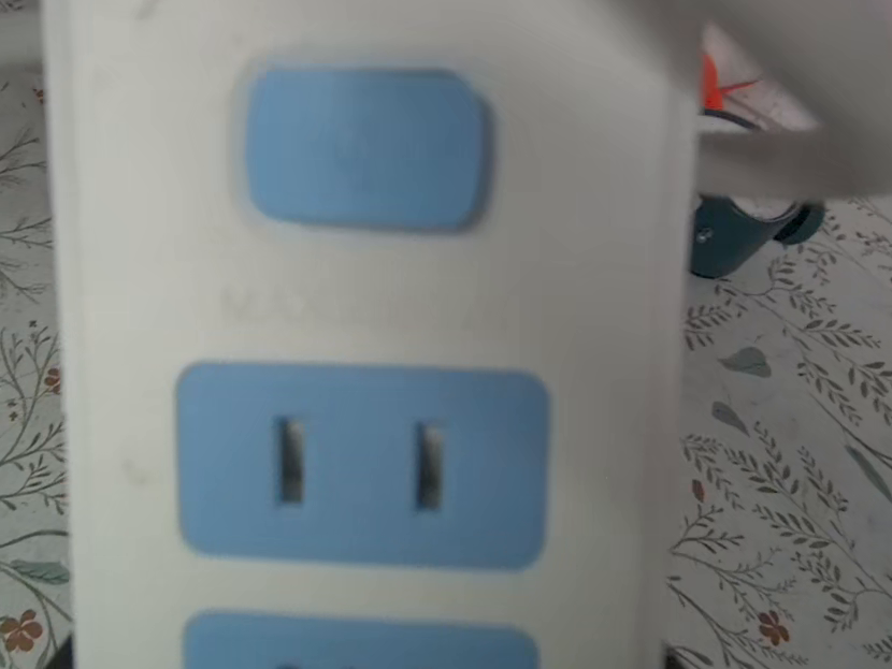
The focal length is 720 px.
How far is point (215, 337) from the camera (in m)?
0.062
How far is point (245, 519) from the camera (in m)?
0.063
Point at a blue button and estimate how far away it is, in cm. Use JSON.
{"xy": [365, 142], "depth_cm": 5.9}
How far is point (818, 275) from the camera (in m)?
0.473
